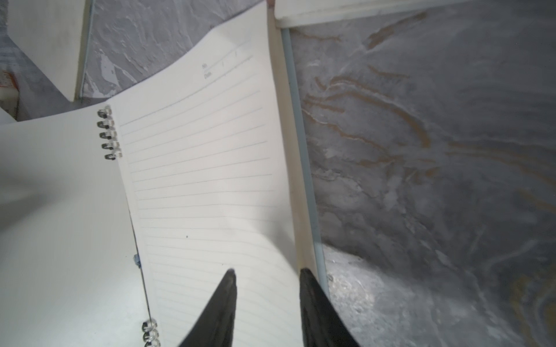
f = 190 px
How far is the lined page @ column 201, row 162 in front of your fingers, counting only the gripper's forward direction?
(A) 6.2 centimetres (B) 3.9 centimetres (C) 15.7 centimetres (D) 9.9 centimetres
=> (A)
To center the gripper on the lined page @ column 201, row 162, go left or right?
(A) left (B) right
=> (A)
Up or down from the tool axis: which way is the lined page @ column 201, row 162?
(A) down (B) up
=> (B)
